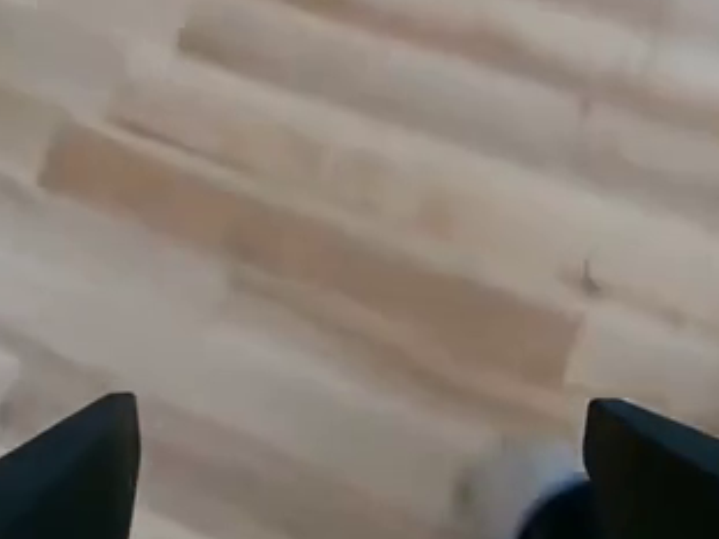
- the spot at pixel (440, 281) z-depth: 14.6 inches
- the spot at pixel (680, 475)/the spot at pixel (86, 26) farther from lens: the spot at pixel (86, 26)
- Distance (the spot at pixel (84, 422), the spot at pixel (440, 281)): 11.4 inches
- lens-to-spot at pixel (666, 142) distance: 14.8 inches
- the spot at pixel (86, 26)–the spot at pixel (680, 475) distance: 15.6 inches
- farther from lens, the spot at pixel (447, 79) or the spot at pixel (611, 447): the spot at pixel (447, 79)
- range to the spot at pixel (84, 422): 3.6 inches
